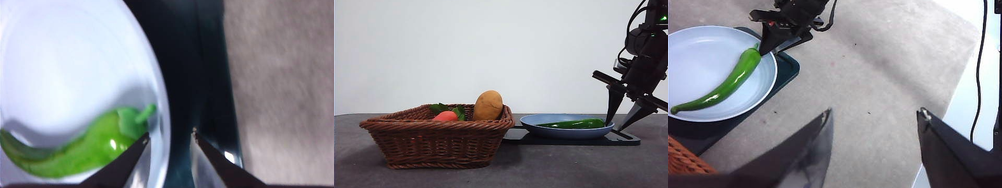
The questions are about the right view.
**Question:** which way in the cam pic up or down so the jaws face the brown wicker basket @ (x=677, y=162)
Answer in JSON.
**Answer:** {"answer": "down"}

**Question:** If you want to line up with the brown wicker basket @ (x=677, y=162), is it a left or a right move? Answer in JSON.
**Answer:** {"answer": "left"}

**Question:** For the long green pepper @ (x=726, y=85), what's the left/right correction for the gripper, in inches? Round it. Answer in JSON. Positive means right.
**Answer:** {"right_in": -10}

